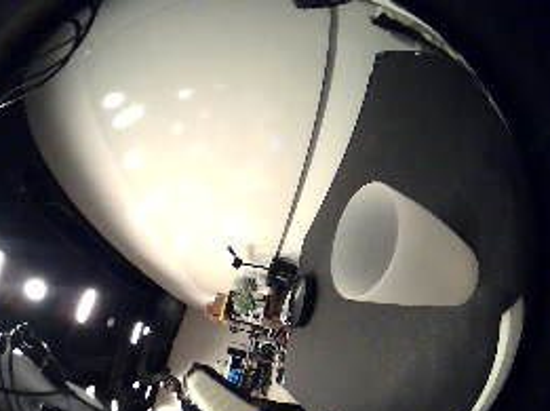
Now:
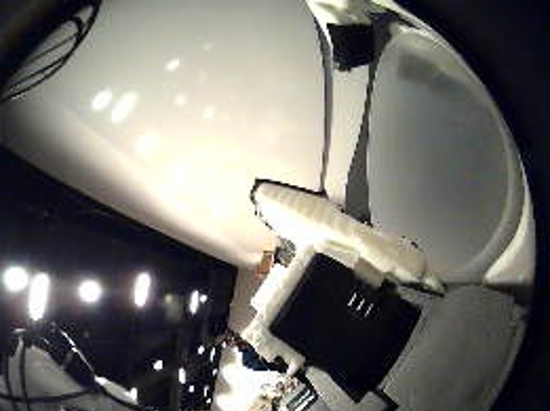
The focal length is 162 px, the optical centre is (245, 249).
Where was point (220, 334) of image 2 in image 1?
[157, 373]
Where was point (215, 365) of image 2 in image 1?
[150, 404]
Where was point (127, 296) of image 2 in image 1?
[70, 306]
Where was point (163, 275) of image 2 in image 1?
[109, 294]
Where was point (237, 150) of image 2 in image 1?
[217, 197]
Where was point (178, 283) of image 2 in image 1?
[123, 307]
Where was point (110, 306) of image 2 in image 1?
[52, 312]
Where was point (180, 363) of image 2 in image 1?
[112, 394]
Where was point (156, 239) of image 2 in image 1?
[112, 256]
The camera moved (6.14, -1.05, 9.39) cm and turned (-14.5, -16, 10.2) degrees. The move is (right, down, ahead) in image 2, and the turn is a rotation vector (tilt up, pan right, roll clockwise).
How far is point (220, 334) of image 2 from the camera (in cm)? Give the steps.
In image 1: (157, 373)
Lens distortion: too large to triangulate
Depth by eye ≈ 609.9 cm
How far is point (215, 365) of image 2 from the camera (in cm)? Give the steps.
In image 1: (150, 404)
Lens distortion: too large to triangulate
Depth by eye ≈ 576.4 cm
